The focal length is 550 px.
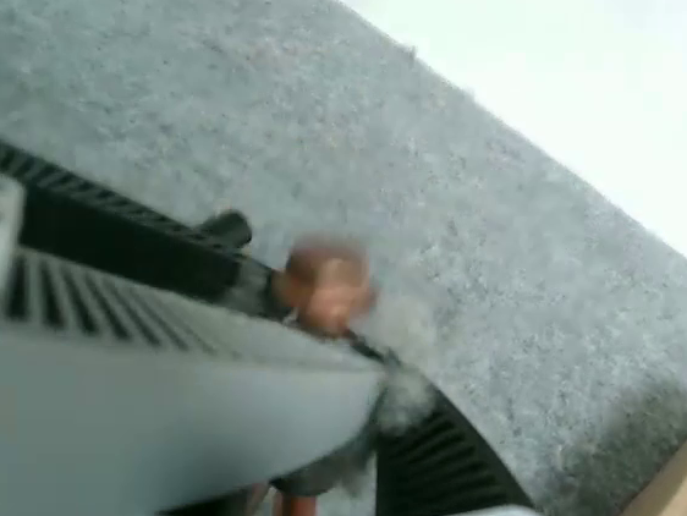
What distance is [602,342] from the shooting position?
31.2 cm

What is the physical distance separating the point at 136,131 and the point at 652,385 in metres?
0.306

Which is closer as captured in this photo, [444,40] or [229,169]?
[229,169]

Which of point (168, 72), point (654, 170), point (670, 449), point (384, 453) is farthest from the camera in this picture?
point (654, 170)

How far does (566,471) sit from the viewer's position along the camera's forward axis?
0.798ft

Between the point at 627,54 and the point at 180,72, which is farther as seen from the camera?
the point at 627,54

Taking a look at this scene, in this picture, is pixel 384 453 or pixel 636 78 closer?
pixel 384 453

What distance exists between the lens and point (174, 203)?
0.257m

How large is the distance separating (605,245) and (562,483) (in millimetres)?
200

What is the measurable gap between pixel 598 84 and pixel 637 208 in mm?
99

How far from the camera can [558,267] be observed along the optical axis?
0.344 m

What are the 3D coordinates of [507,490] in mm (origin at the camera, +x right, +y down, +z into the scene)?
(24, 34, 82)

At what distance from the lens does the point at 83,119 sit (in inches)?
10.66

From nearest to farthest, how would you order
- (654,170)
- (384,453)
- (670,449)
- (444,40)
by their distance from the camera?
1. (384,453)
2. (670,449)
3. (654,170)
4. (444,40)

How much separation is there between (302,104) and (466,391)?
0.684 feet

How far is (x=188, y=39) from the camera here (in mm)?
355

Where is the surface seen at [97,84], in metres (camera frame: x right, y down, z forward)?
(-0.130, -0.091, 0.292)

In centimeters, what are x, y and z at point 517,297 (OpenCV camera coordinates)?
(9.8, 2.2, 31.0)

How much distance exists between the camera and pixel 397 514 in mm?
81

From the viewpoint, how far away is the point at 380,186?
12.96 inches

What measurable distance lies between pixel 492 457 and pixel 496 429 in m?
0.167

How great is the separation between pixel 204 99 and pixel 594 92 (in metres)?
0.283

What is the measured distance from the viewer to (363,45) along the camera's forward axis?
1.466 ft
